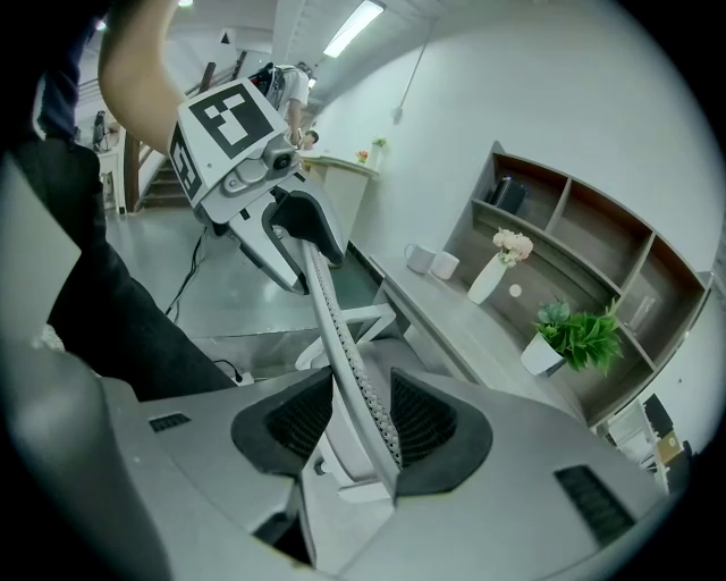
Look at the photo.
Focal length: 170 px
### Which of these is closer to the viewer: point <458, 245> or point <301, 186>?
Point <301, 186>.

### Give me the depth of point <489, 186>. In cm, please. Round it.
Roughly 56 centimetres.

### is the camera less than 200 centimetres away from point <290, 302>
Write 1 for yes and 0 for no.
1

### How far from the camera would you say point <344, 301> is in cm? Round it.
Roughly 106 centimetres.

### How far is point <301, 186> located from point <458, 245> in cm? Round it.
Roughly 75 centimetres.

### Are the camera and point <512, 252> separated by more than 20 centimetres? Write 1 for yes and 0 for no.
1

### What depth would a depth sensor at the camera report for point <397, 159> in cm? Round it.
Roughly 107 centimetres.

